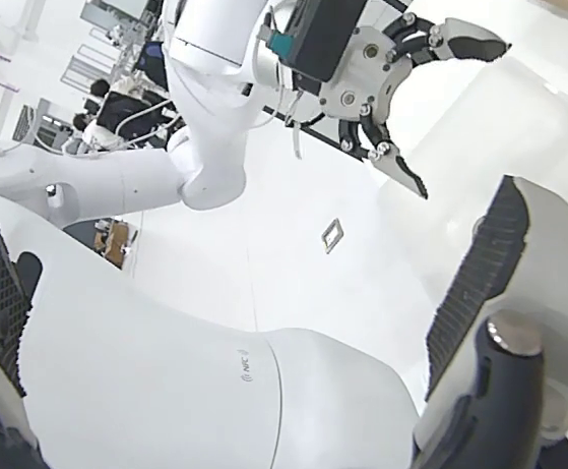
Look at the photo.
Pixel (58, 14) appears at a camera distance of 495 centimetres.
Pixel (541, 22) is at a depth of 56 centimetres.
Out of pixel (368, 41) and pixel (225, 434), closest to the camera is pixel (368, 41).
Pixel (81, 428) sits 37 centimetres from the camera.
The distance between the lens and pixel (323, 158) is 224 centimetres.
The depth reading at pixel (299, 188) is 237 centimetres.
